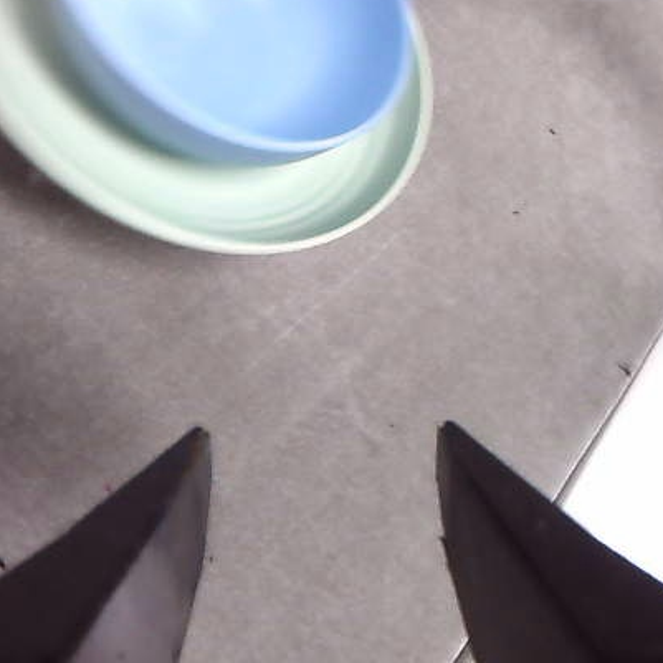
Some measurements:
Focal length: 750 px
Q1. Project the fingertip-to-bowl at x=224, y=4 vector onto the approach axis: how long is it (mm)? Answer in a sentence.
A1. The gripper's remaining advance to be level with the bowl at x=224, y=4 is 280 mm.

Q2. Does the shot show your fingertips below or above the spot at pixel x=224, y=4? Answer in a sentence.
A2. The fingertips appear below the spot at pixel x=224, y=4 in the shot.

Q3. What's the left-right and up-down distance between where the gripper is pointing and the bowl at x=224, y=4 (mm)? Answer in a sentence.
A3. Aiming the tool tip at the bowl at x=224, y=4 without moving forward requires 51 mm left and 63 mm up.

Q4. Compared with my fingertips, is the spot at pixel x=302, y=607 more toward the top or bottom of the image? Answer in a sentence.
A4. The spot at pixel x=302, y=607 is nearer the bottom of the image than the fingertips.

